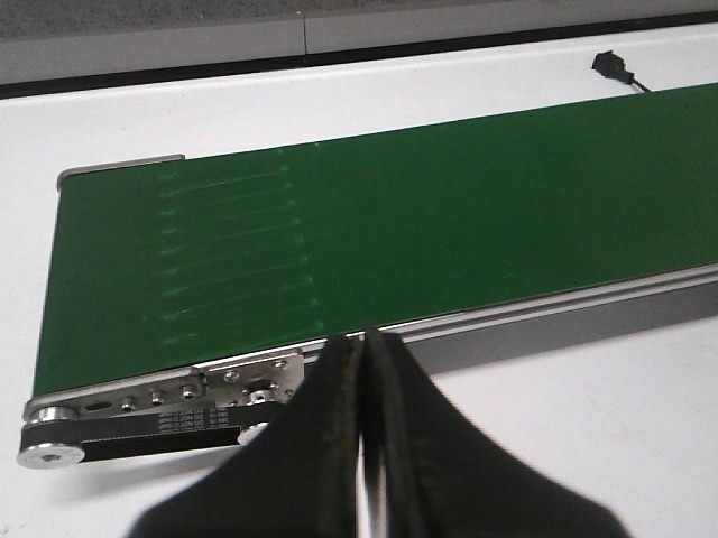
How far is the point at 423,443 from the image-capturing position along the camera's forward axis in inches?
2.96

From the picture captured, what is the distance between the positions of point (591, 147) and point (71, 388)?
0.341 meters

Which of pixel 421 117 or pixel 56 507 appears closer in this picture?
pixel 56 507

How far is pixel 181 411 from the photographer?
0.271m

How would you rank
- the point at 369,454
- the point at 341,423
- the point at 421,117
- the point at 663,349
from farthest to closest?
the point at 421,117
the point at 663,349
the point at 369,454
the point at 341,423

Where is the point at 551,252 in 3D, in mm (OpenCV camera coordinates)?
(110, 5, 319)

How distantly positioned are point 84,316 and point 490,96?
39.3 cm

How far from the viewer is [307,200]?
0.342 meters

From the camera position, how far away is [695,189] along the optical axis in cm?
35.0

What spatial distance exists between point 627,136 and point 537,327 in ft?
0.479

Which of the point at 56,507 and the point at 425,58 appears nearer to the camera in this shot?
the point at 56,507

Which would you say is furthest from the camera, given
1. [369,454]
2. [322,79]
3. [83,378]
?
[322,79]

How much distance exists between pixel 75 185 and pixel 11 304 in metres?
0.099

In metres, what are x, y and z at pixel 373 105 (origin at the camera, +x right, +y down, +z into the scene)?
(0.012, -0.128, 0.508)

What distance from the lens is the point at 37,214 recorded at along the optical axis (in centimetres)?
42.0

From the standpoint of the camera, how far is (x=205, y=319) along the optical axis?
289 mm

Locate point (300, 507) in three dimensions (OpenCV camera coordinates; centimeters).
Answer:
(-0.6, 2.8, 6.0)

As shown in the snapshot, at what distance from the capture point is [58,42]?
48.1 cm

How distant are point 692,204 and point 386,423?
330mm

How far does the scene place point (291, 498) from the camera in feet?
0.201

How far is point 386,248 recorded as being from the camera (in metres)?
0.319

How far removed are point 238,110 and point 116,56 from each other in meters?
0.122

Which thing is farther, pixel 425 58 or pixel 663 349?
pixel 425 58
